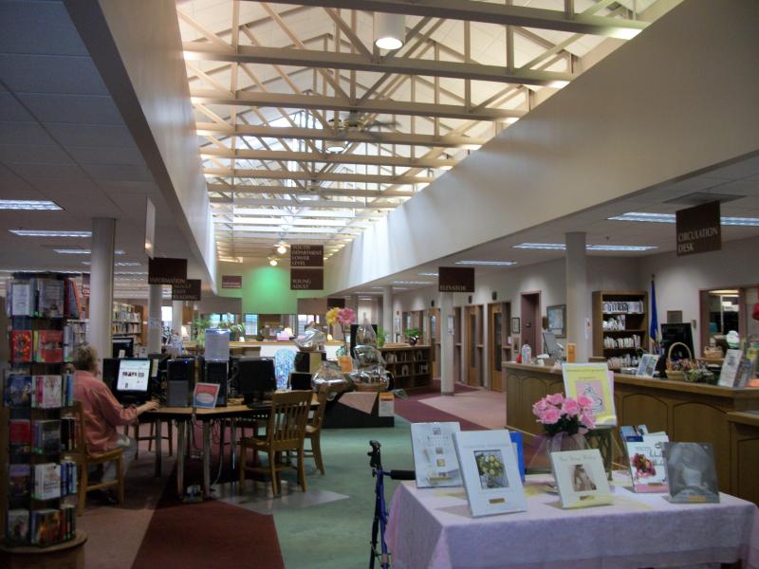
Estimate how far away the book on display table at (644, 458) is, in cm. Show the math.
Edge pixels: (644, 425), (644, 492)
True size ~ 32.4 cm
Size in the image = 492 - 425 = 67 px
Focal length ~ 670 px
Distance = focal length * true size / size in the image = 670 * 32.4 / 67 = 324.0 cm
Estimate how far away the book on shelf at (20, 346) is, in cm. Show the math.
Edge pixels: (21, 329), (21, 362)
True size ~ 19.0 cm
Size in the image = 362 - 329 = 33 px
Distance = focal length * true size / size in the image = 670 * 19.0 / 33 = 385.8 cm
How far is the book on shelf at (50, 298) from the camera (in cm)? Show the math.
Edge pixels: (50, 278), (50, 317)
True size ~ 23.9 cm
Size in the image = 317 - 278 = 39 px
Distance = focal length * true size / size in the image = 670 * 23.9 / 39 = 410.6 cm
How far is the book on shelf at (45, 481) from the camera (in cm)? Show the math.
Edge pixels: (47, 463), (47, 500)
True size ~ 20.9 cm
Size in the image = 500 - 463 = 37 px
Distance = focal length * true size / size in the image = 670 * 20.9 / 37 = 378.5 cm
